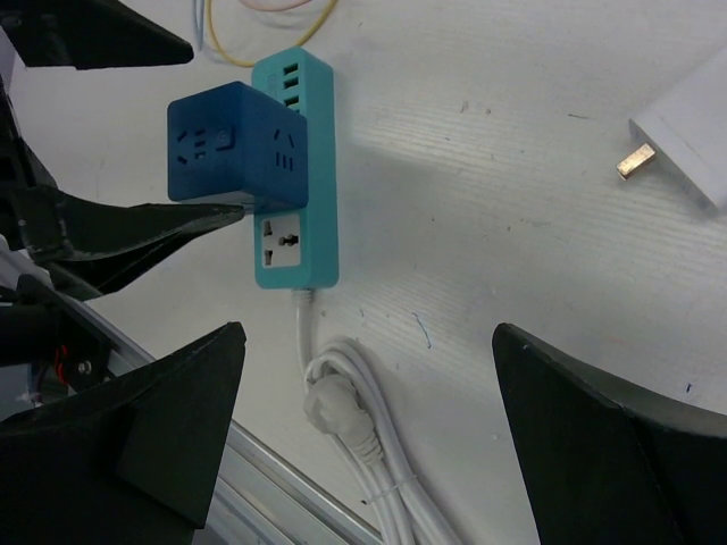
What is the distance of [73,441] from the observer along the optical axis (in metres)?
0.064

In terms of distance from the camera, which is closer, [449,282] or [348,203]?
[449,282]

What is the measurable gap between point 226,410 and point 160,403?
4.2 centimetres

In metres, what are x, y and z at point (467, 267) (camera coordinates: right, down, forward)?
(0.055, -0.007, 0.258)

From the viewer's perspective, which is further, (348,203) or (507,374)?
(348,203)

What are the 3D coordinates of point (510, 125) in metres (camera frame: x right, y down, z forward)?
(0.076, -0.085, 0.246)

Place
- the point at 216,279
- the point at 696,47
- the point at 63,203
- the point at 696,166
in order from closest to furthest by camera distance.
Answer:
1. the point at 63,203
2. the point at 696,166
3. the point at 696,47
4. the point at 216,279

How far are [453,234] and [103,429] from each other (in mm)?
218

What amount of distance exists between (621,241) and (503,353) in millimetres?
121

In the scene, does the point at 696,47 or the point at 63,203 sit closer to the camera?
the point at 63,203

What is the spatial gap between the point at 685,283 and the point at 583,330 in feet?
0.163

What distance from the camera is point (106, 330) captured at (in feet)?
1.491

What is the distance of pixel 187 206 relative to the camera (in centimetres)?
20.0

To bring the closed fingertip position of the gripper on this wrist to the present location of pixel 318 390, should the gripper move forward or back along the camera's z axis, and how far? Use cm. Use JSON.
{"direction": "forward", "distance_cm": 11.1}

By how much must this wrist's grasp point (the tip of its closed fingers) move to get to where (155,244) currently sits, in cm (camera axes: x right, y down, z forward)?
(-10.3, -3.5, 6.4)

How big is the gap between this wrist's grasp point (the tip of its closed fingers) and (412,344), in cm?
13.1

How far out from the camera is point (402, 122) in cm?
28.1

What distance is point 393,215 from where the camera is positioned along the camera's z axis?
0.284 m

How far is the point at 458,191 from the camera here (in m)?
0.262

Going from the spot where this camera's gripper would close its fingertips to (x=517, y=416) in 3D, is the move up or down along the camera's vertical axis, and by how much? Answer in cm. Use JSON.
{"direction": "down", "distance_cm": 2.1}

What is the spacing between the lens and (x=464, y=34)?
0.261 metres

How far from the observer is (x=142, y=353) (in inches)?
16.62

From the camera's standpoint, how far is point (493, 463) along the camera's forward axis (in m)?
0.249

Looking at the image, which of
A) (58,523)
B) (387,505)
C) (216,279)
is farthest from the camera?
(216,279)

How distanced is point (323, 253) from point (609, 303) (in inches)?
6.63

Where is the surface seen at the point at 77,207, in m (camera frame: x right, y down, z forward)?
(-0.095, -0.023, 0.143)

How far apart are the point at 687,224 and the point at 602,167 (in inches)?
1.84
